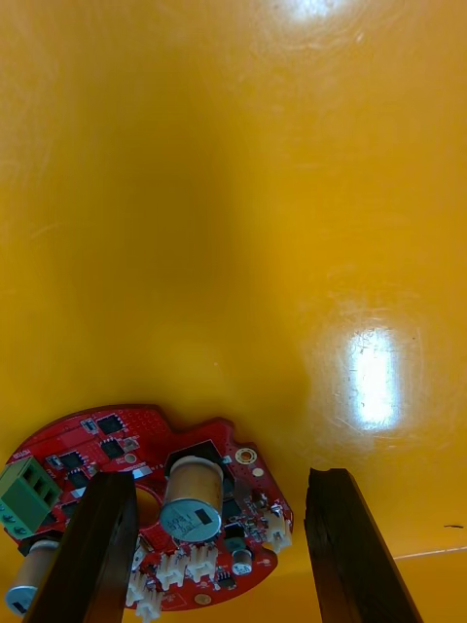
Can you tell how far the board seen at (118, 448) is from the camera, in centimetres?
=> 10.8 centimeters
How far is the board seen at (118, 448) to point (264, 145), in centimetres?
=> 8.8 centimeters
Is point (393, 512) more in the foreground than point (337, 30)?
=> no
